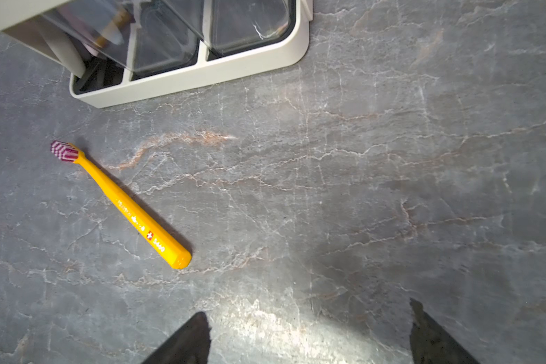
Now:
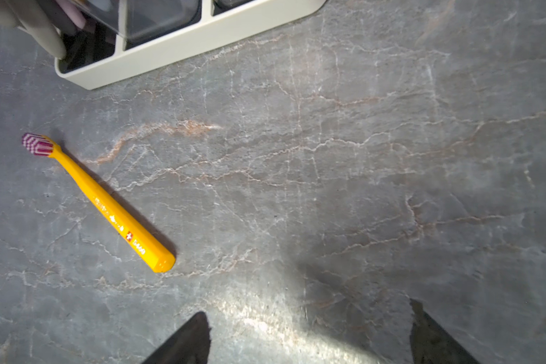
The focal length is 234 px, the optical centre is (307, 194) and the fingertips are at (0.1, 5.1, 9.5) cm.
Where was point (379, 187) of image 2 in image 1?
[378, 192]
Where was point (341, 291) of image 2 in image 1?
[343, 285]
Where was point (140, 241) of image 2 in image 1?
[160, 240]
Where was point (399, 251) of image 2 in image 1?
[395, 249]
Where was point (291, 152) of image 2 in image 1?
[299, 160]
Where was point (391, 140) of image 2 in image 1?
[388, 150]
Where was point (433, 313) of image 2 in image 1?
[426, 304]
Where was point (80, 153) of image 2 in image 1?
[103, 160]
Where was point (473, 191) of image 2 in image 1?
[460, 195]
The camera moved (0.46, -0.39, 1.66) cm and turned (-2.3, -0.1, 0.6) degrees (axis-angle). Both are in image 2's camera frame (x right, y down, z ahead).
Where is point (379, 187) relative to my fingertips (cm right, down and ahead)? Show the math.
In image 1: (378, 192)
Lens distortion: small
Without the rotation = (378, 192) rotated by (2.3, 0.1, -0.6) degrees = (378, 182)
Parallax in y = 182 - 187 = -5 px, too small to triangulate
Depth by eye ≈ 12.6 cm
Right of the camera = (x - centre x) * depth / focal length = (379 - 307) * 12.6 / 234 = 3.9 cm
Down from the camera = (y - centre y) * depth / focal length = (187 - 194) * 12.6 / 234 = -0.4 cm
From the fingertips = (right, down, depth) - fingertips = (3.9, -0.4, 12.6) - (0.1, 5.1, 9.5) = (3.8, -5.5, 3.1) cm
Between the fingers? no
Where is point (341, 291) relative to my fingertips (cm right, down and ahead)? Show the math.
In image 1: (343, 285)
Lens distortion: small
Without the rotation = (343, 285) rotated by (2.3, 0.1, -0.6) degrees = (344, 274)
Parallax in y = 274 - 291 = -17 px
Pixels from centre = 274 - 194 = 80 px
Depth = (focal length * move down - pixels from centre * move ahead) / parallax = (234 * (-0.39) - 80 * 1.66) / (-17) = (-91.26 - 132.8) / (-17) = -224.06 / (-17) = 13.2 cm
Right of the camera ≈ 1.9 cm
Down from the camera ≈ 5.1 cm
From the fingertips = (right, down, depth) - fingertips = (1.9, 5.1, 13.2) - (0.1, 5.1, 9.5) = (1.8, 0.0, 3.7) cm
Between the fingers? no
